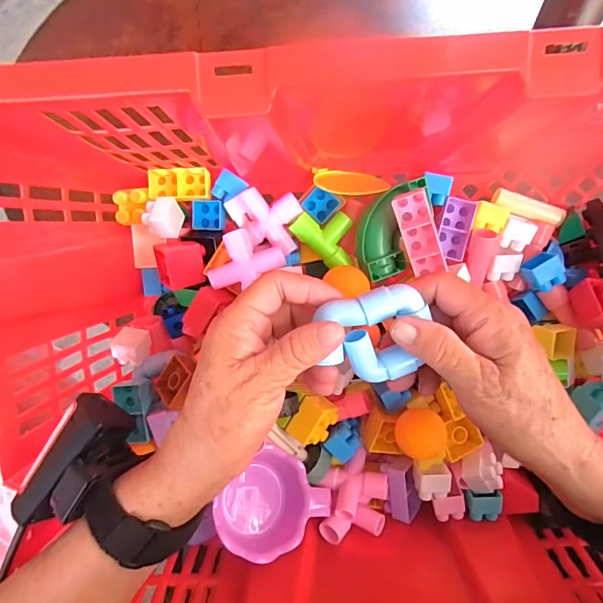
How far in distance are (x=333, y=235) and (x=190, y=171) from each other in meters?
0.129

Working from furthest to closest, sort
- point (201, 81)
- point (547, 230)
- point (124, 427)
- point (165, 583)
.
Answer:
point (547, 230) → point (165, 583) → point (124, 427) → point (201, 81)

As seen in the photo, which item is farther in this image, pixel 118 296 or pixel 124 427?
pixel 118 296

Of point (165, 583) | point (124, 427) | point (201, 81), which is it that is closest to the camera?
point (201, 81)

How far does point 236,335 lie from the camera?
0.232 meters

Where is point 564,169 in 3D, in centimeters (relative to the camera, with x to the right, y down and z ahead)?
(20.9, -10.5, 34.4)

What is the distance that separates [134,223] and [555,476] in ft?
1.101

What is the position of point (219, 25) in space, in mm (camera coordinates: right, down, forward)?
(-112, -378, 593)

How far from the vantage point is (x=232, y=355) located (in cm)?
22.8

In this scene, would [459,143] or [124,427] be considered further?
[459,143]

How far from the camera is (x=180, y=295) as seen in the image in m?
0.360

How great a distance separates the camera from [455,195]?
35.8cm

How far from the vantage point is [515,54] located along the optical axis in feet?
0.646

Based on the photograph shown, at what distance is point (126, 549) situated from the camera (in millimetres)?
217

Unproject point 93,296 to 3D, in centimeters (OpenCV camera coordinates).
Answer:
(-15.5, -0.3, 32.3)

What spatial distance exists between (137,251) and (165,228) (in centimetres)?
3.8

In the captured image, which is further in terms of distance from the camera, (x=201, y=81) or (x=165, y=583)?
(x=165, y=583)

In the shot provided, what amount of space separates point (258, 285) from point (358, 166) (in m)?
0.169

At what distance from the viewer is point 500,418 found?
21.9 centimetres

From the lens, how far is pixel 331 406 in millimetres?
350

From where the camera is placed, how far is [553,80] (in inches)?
7.89

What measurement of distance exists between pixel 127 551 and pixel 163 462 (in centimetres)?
4.6
